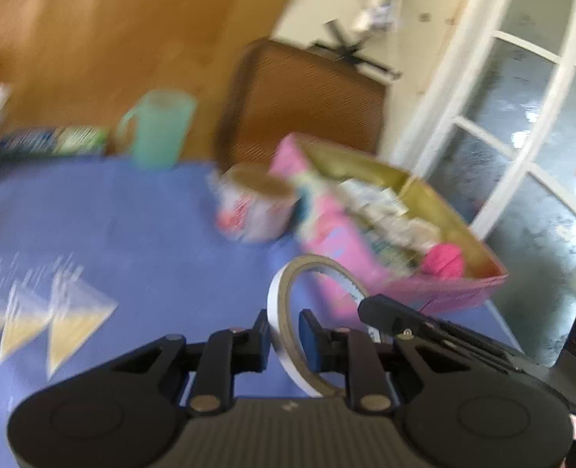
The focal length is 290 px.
- Work out which of the blue-violet cloth at (x=135, y=231) and the spot at pixel (x=224, y=117) is closer to the camera.
- the blue-violet cloth at (x=135, y=231)
- Work out how much farther the spot at pixel (x=512, y=117) lies from the camera than the teal cup at (x=159, y=127) does.
- ~4.2 inches
- What's the range from the camera to the spot at pixel (x=468, y=43)?
- ~19.7 inches
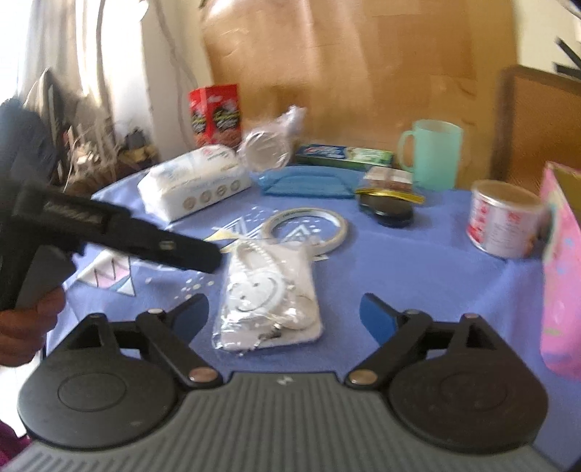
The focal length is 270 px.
- Work out which of the spot at pixel (x=115, y=265) and the spot at pixel (x=359, y=269) is closer to the camera.
- the spot at pixel (x=359, y=269)
- Work out how much farther the spot at pixel (x=292, y=10) lies from the camera than the spot at pixel (x=418, y=167) does.
- ~2.7 inches
- What's the range from the camera to the spot at pixel (x=434, y=130)?
- ~15.1 inches
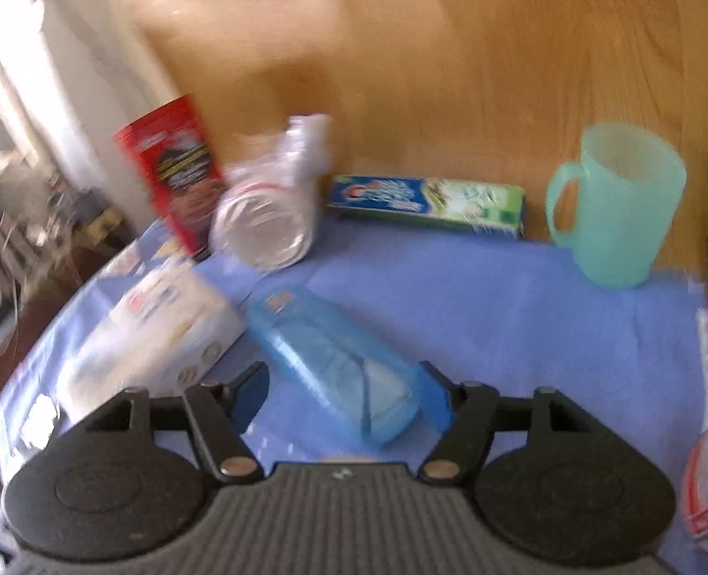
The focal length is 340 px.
- Work out which of the spot at pixel (x=204, y=391) and the green mug at (x=619, y=203) is closer to the camera.
- the spot at pixel (x=204, y=391)
- Work out how much farther the spot at pixel (x=593, y=405) lies from the camera than the spot at pixel (x=176, y=421) does.
- ~2.7 inches
- What's the range from the camera to the toothpaste box at (x=428, y=206)?
- ~11.9 inches
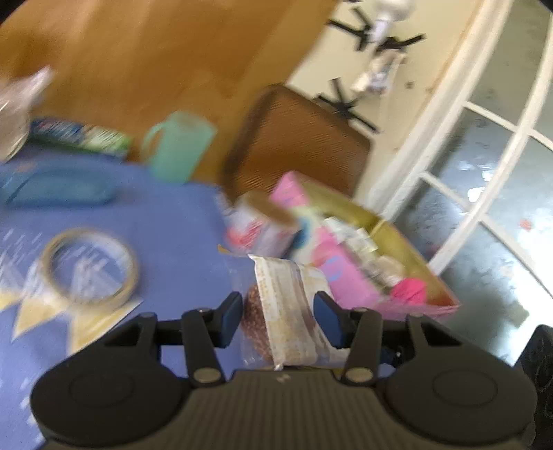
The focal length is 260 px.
- Work out which of the blue tablecloth at (x=180, y=221) and the soft packet at (x=286, y=311) is closer to the camera.
- the soft packet
- Work out how much farther the spot at pixel (x=195, y=296) lies from the camera than the spot at pixel (x=300, y=425) does.
- ~7.2 inches
- What's the range from the camera to the spot at pixel (x=225, y=72)?
- ~15.8 inches
